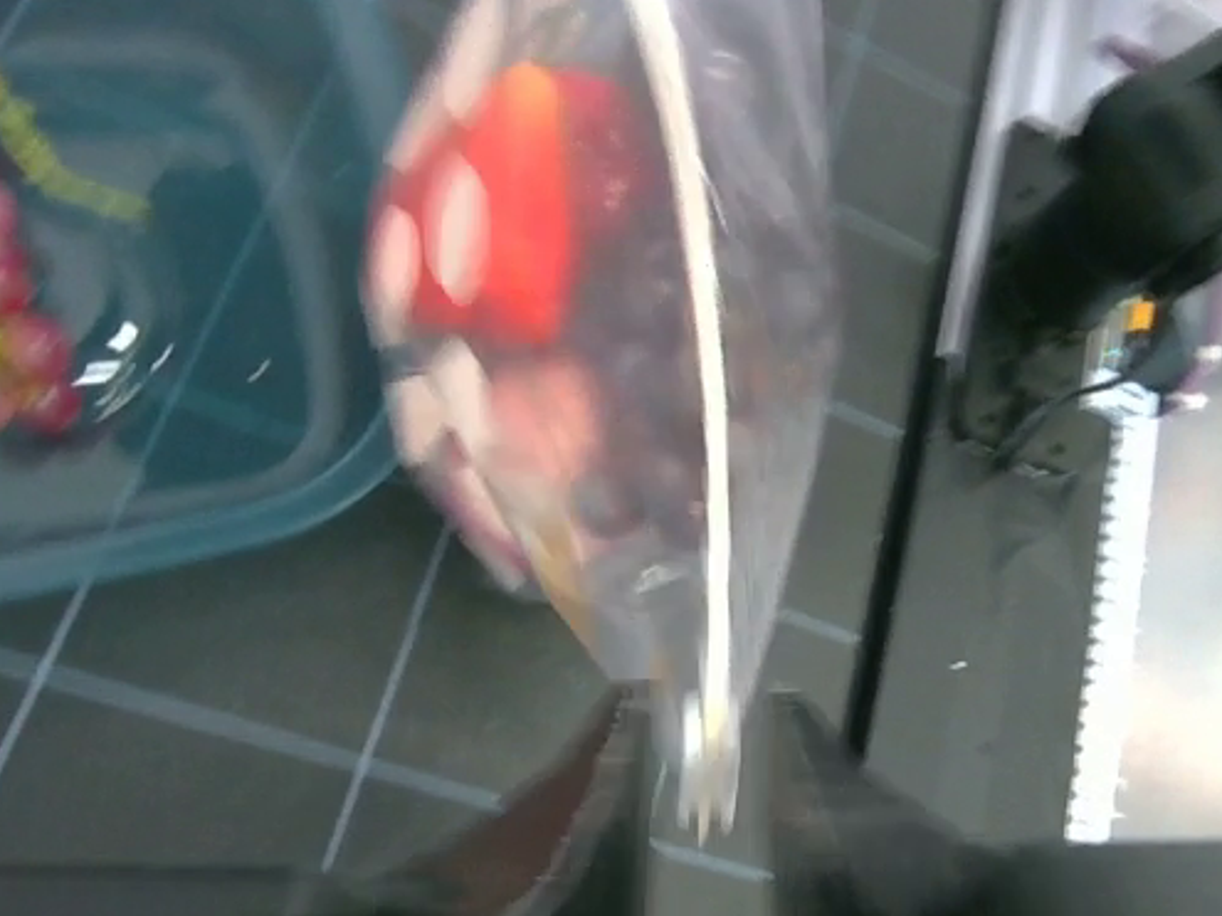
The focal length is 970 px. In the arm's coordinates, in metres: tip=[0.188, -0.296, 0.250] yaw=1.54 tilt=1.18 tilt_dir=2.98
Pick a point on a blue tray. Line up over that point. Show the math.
Blue tray: pixel (238, 109)
Where the gripper would land: (524, 799)
Error right in the image: about -0.132 m
Error up in the image: about 0.268 m
Image right, in the arm's axes = (cos(yaw), sin(yaw)) = (cos(1.54), sin(1.54)) = (0.031, 1.000)
Image up, in the arm's axes = (-sin(yaw), cos(yaw)) = (-1.000, 0.031)
Move = error right * image right + error up * image up = -0.132 * (0.031, 1.000) + 0.268 * (-1.000, 0.031) = (-0.272, -0.124) m
New position = tip + move = (0.188, -0.296) + (-0.272, -0.124) = (-0.084, -0.420) m
Distance to move = sqrt((-0.272)^2 + (-0.124)^2) = 0.299 m
Already lined up (within 0.02 m)? 0.299 >= 0.02, so no
